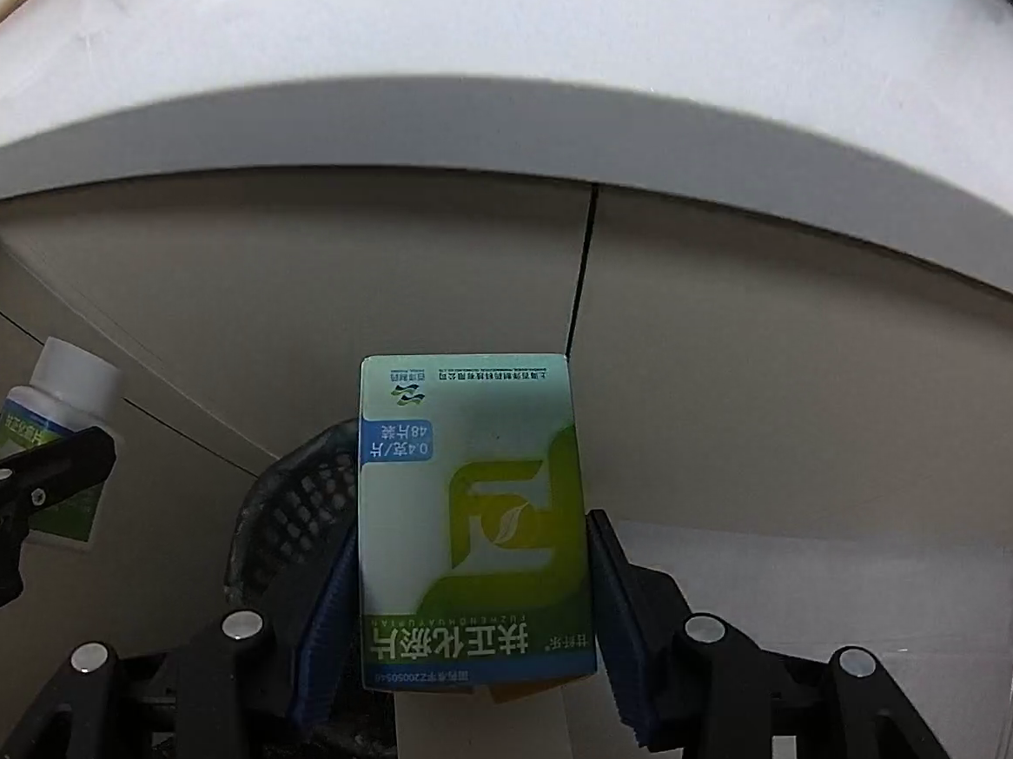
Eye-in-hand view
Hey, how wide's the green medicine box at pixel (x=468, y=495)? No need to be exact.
5 centimeters.
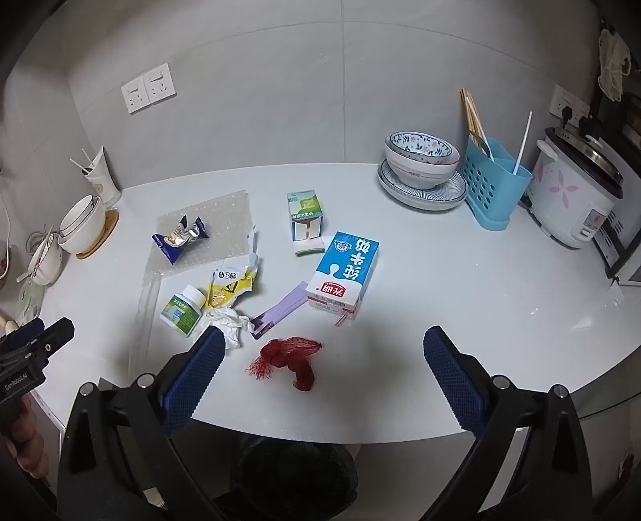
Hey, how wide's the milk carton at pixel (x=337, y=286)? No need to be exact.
7 centimeters.
